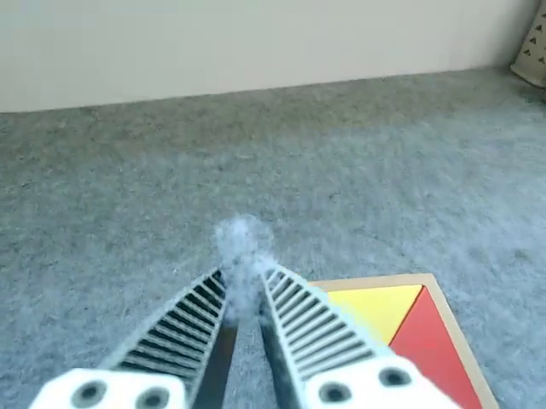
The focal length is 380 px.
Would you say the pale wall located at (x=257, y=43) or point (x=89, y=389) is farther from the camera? pale wall located at (x=257, y=43)
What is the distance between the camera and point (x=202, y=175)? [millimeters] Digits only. 365
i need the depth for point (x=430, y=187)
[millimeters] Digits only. 366
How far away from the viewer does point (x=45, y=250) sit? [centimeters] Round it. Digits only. 29
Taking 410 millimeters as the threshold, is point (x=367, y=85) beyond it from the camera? yes
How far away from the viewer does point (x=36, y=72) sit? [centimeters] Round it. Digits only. 40
